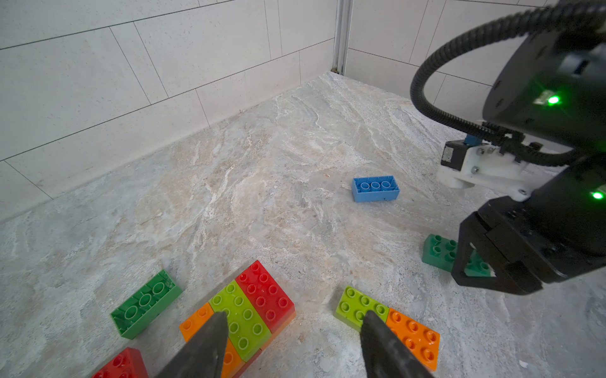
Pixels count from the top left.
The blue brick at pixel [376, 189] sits 319 mm from the camera.
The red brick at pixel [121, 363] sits 185 mm from the camera.
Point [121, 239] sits 316 mm from the camera.
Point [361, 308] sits 219 mm from the camera.
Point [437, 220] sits 300 mm from the camera.
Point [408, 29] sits 521 mm from the camera.
